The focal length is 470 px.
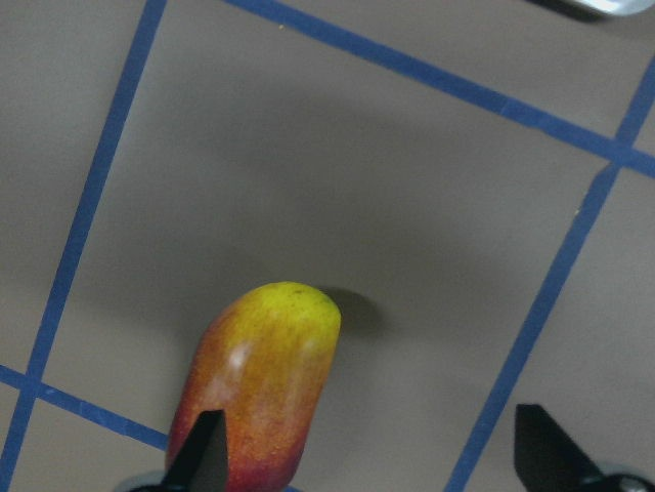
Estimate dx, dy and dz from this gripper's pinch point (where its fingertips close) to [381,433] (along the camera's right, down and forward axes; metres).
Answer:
(0.015, 0.041, 0.093)

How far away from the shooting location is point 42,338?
0.262 m

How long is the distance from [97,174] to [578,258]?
0.818ft

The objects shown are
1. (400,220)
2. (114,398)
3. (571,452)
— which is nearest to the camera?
(571,452)

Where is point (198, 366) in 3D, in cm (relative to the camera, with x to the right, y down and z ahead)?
(-5.8, 5.2, 20.9)

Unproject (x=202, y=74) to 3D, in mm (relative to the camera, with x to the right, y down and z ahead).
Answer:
(-64, -87, 238)

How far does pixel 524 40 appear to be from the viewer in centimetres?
22.6

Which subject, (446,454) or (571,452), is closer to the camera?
(571,452)

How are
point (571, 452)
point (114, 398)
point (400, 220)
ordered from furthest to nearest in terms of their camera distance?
1. point (114, 398)
2. point (400, 220)
3. point (571, 452)

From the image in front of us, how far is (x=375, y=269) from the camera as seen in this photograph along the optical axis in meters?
0.243

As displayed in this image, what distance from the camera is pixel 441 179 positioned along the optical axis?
236 millimetres

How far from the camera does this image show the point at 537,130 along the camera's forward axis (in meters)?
0.230

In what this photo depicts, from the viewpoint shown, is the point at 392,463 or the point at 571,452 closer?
the point at 571,452

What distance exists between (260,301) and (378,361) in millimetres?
77

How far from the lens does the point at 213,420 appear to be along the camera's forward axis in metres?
0.137

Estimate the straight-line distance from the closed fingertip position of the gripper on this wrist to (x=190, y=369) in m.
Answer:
0.093

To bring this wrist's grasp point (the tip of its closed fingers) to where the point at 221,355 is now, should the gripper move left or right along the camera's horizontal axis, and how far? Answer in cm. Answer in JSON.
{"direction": "left", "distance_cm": 5.9}

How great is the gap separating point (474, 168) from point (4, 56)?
247 millimetres

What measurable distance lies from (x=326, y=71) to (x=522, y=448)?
183 millimetres

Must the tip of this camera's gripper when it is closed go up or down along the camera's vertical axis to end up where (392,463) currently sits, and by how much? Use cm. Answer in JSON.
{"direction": "down", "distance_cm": 5.8}

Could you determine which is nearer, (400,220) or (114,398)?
(400,220)

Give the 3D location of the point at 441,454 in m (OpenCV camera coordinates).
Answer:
(0.059, 0.110, 0.252)

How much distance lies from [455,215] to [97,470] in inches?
9.60

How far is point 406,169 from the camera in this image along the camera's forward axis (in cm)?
23.6

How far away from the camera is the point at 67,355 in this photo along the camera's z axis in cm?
26.1

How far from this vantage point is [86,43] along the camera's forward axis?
0.790ft

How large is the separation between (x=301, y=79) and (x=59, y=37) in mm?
126
